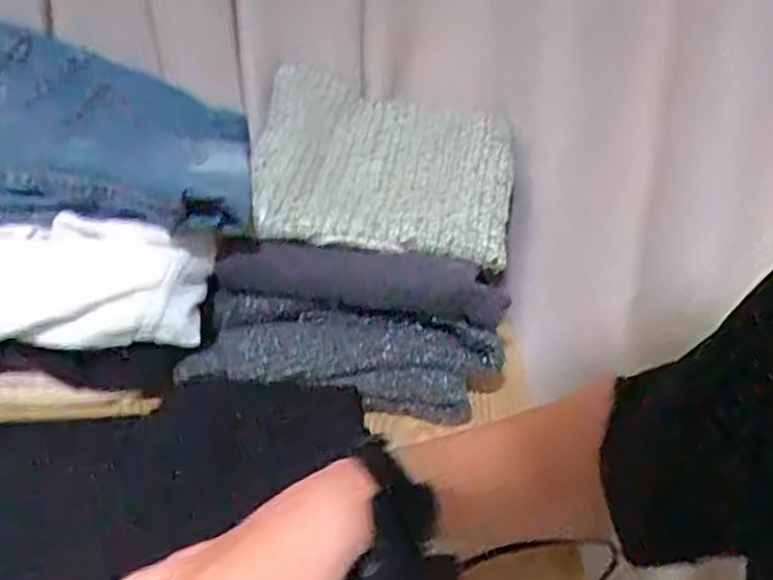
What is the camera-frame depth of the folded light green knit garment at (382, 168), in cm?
66.5
